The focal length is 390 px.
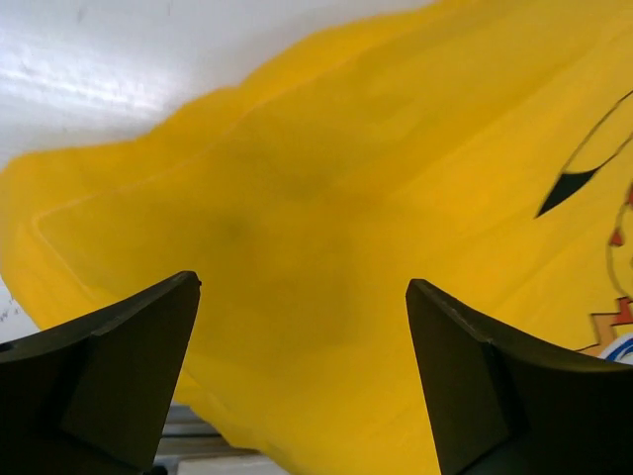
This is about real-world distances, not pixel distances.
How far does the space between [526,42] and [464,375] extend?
0.949ft

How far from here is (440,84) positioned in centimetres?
27.5

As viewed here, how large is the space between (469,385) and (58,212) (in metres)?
0.239

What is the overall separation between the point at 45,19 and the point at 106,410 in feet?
0.764

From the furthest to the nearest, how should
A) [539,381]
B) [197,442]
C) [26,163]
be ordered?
[197,442]
[26,163]
[539,381]

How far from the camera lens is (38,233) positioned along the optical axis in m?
0.224

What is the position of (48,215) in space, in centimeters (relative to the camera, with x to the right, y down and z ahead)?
(-15.9, -1.5, 22.5)

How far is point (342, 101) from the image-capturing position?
0.262m

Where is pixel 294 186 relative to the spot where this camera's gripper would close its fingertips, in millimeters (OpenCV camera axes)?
(-9, -53, 107)

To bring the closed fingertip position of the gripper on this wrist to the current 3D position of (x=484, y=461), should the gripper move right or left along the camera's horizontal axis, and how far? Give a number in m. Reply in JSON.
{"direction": "right", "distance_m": 0.042}

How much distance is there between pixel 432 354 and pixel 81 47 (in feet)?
0.825

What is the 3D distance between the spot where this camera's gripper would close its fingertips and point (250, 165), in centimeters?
12.5

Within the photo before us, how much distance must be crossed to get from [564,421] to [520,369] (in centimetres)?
1.1

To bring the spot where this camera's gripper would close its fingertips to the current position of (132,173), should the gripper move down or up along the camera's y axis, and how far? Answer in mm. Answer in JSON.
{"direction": "up", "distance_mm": 59}

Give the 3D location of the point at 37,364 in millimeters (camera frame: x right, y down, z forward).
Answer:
(-48, 21, 65)

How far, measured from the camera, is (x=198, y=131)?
25.0cm

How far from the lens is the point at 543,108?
0.981 feet

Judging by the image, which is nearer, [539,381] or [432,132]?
[539,381]

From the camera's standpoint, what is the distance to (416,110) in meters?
0.274

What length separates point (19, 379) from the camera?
0.061 m

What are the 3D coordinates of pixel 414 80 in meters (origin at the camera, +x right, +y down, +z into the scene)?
(0.069, -0.113, 0.271)

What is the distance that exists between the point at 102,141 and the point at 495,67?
27.6 centimetres

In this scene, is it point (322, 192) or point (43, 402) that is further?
point (322, 192)

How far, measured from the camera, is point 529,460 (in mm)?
69

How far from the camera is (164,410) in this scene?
0.121 metres

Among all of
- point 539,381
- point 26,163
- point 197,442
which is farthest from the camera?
point 197,442

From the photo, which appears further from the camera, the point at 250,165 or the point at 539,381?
the point at 250,165
